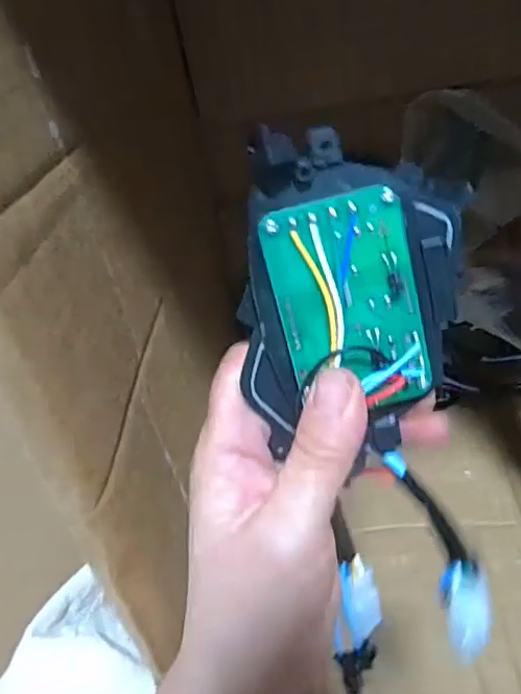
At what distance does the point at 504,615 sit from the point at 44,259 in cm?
39.6

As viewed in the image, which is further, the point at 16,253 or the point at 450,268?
the point at 450,268

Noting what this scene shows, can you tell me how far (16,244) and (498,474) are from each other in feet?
1.52

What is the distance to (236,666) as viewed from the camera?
19.2 centimetres

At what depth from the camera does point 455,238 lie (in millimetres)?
207

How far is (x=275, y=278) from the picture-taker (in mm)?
199

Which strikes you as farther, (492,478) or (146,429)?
(492,478)

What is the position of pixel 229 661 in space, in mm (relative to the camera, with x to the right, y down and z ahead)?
(-9, 100, 191)

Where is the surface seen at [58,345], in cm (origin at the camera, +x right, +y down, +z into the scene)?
(-6.3, 0.0, 19.5)

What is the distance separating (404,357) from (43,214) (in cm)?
13.0

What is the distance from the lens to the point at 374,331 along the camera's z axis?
0.675 ft

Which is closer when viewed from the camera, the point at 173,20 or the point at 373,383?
the point at 373,383

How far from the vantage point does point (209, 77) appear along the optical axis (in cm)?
49.9

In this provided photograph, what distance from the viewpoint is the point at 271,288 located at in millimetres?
202

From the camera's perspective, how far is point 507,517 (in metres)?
0.48

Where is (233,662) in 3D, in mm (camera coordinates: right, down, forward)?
(-8, 100, 191)

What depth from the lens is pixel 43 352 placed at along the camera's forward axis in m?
0.18

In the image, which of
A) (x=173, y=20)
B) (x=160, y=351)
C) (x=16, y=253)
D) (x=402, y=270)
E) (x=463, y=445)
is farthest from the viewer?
(x=463, y=445)

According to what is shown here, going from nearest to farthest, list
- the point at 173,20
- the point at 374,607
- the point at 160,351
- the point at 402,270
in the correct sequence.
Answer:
the point at 402,270
the point at 374,607
the point at 160,351
the point at 173,20

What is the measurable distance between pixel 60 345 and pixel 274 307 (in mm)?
70

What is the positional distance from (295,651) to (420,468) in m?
0.37

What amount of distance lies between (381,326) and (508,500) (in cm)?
36.2

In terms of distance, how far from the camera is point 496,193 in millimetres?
484
